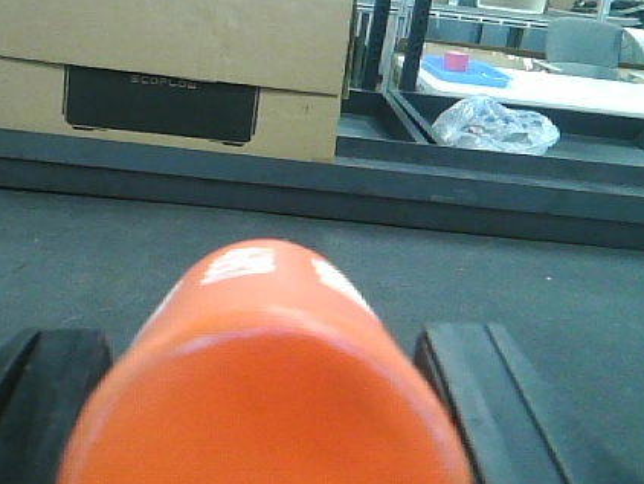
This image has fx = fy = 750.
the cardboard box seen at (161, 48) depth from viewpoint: 0.880 metres.
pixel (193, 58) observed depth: 0.890 metres.
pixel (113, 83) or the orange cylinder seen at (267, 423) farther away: Pixel (113, 83).
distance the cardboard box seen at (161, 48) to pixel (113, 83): 0.074 metres.
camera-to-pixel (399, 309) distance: 0.793 metres.
